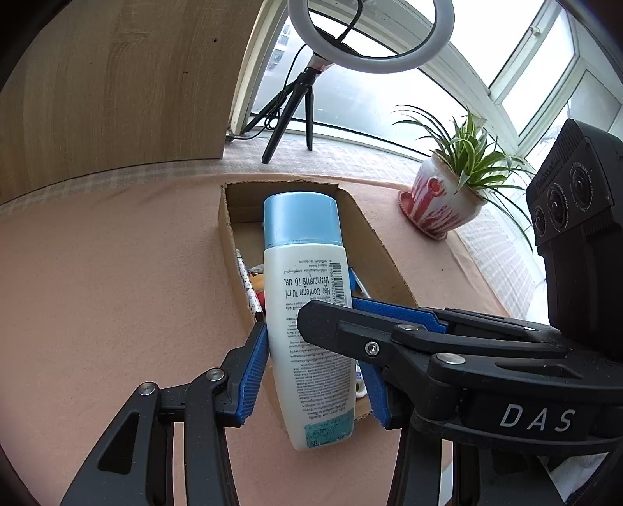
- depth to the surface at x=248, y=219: 29.5cm
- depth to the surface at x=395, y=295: 26.7cm
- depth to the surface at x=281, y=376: 10.6cm
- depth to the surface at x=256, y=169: 38.0cm
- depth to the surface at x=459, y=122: 73.1cm
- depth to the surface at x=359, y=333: 8.0cm
